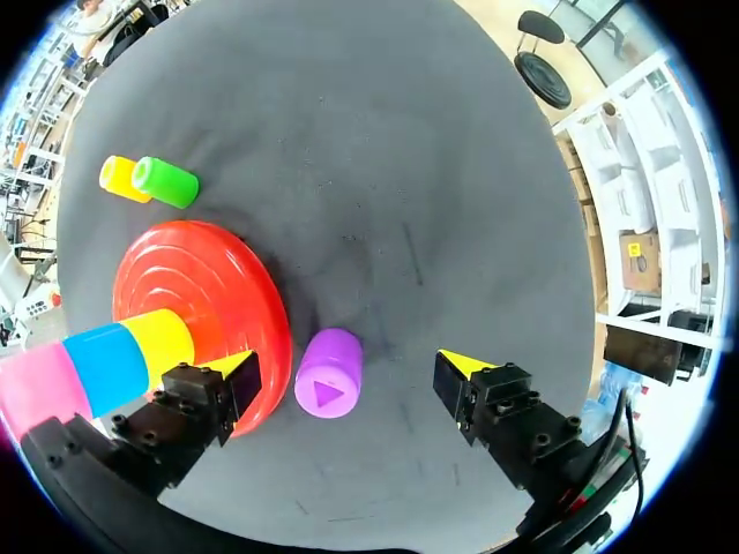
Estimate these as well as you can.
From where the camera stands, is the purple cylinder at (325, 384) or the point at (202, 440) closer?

point at (202, 440)

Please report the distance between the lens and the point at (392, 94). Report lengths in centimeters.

15.2

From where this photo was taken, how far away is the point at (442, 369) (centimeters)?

9.4

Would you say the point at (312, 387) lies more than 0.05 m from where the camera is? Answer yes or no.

Yes.

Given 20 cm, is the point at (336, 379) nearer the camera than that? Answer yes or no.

Yes.

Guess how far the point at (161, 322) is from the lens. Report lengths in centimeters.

11.4

